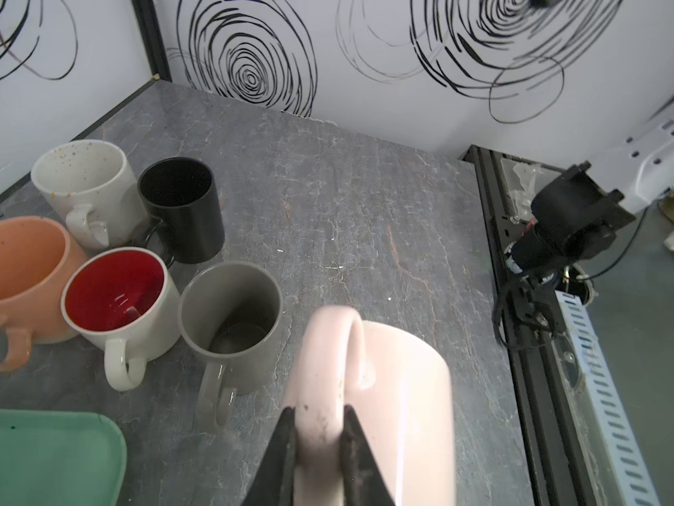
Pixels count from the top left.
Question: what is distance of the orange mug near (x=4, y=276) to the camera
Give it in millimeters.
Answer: 250

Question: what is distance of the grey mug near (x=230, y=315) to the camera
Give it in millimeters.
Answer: 296

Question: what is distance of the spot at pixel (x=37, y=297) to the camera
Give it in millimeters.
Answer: 218

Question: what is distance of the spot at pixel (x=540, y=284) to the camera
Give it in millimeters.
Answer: 432

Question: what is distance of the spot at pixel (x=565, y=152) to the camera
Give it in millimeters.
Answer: 636

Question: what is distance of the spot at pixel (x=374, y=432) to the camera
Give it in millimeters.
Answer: 98

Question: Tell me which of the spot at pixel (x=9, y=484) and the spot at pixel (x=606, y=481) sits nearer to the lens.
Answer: spot at pixel (x=9, y=484)

